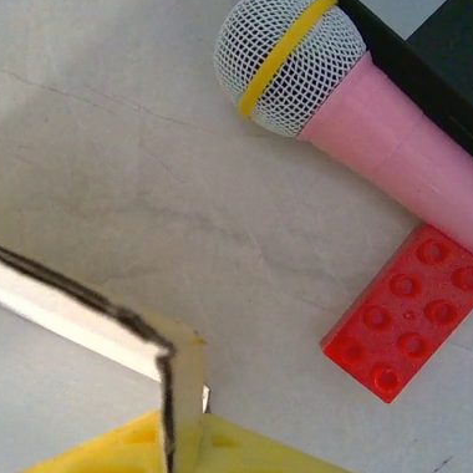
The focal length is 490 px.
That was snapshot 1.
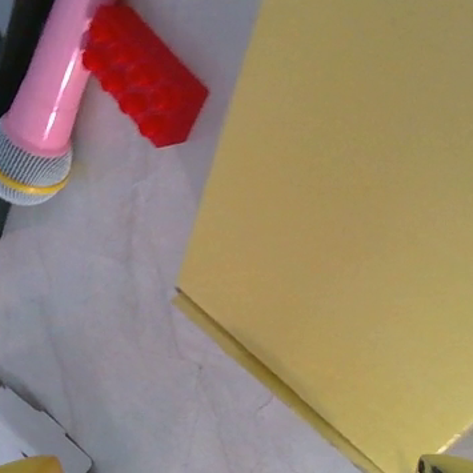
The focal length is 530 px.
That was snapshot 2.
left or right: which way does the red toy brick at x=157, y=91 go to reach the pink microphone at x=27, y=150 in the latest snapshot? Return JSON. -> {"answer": "left"}
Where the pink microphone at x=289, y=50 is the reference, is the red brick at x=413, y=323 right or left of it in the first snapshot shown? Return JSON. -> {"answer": "right"}
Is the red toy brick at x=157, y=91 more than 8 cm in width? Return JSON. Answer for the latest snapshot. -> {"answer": false}
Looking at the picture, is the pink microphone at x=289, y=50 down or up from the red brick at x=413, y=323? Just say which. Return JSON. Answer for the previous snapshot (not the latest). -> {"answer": "up"}
